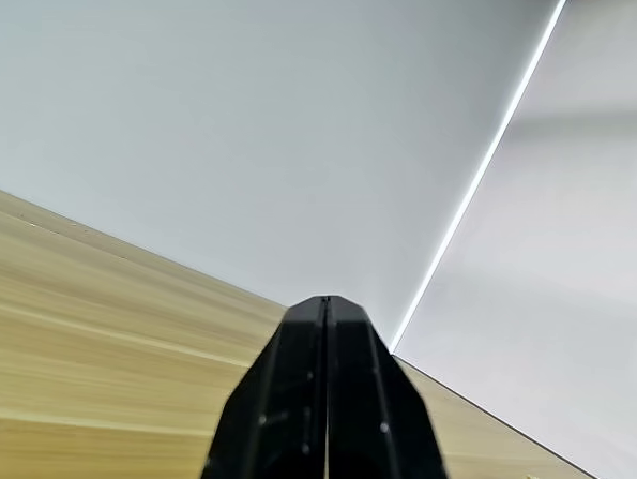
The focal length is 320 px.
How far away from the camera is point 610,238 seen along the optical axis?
2.520 ft

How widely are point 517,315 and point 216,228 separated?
77.7 centimetres

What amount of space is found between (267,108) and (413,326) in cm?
76.5

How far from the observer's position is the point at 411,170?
0.855m

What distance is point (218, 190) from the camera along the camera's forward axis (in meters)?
0.583

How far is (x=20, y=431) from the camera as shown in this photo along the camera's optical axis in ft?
0.415

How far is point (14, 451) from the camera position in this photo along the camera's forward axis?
0.116 metres

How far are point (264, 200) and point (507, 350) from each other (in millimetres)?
723

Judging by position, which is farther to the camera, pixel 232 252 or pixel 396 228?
pixel 396 228

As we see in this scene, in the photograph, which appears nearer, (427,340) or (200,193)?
(200,193)

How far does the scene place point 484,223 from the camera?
0.961 m

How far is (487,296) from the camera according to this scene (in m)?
0.892

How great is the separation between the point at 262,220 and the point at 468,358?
2.235 ft

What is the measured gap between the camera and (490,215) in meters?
0.955

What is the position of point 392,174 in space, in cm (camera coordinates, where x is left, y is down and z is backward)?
(-18.4, -16.1, -82.3)

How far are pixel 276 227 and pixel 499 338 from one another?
0.657 metres

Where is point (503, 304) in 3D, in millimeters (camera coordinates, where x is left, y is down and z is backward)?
(-500, 177, -861)

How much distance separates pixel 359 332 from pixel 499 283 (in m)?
0.955

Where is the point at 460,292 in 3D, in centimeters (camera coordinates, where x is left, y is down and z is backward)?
(-42.2, 15.6, -94.6)

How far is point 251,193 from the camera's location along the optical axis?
0.625 meters
